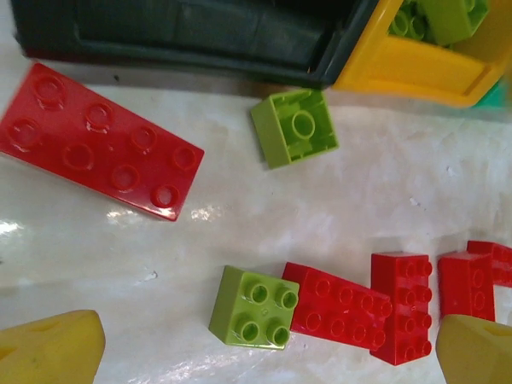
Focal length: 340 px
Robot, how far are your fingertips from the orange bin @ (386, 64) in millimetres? 134 mm
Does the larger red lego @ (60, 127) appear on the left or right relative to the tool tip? Left
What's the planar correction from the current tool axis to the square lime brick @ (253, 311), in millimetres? Left 7 mm; down 33 mm
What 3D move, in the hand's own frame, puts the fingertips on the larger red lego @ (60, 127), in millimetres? Left 70 mm; up 47 mm; forward 41 mm
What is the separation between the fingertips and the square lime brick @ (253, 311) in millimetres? 55 mm
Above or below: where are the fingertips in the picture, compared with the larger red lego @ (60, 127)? Below
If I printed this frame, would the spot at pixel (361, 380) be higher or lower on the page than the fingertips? Lower
